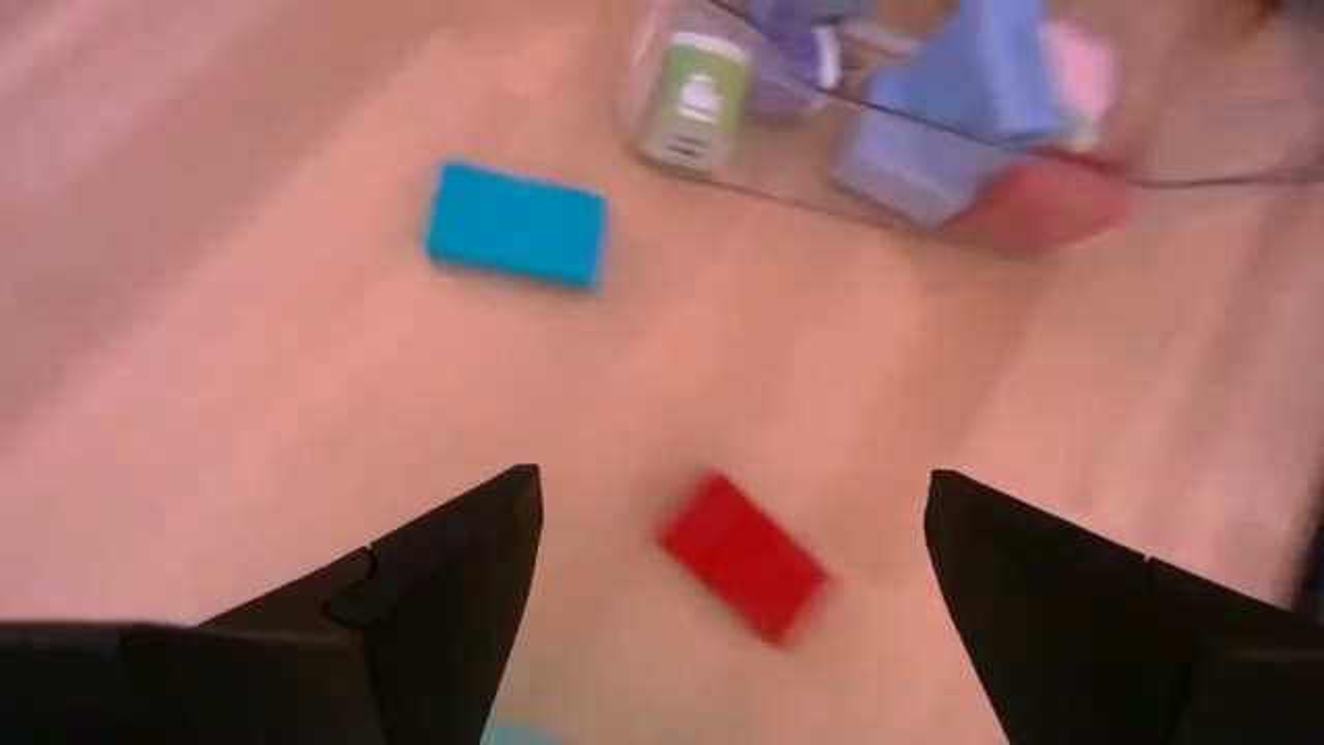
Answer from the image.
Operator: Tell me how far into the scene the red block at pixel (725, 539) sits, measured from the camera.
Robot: roughly 24.5 centimeters
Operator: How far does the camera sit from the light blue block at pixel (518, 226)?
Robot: roughly 25.0 centimeters
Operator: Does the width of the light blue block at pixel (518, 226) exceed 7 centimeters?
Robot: no
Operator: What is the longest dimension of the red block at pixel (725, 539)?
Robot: roughly 5.8 centimeters
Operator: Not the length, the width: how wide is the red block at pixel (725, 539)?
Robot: roughly 3.3 centimeters
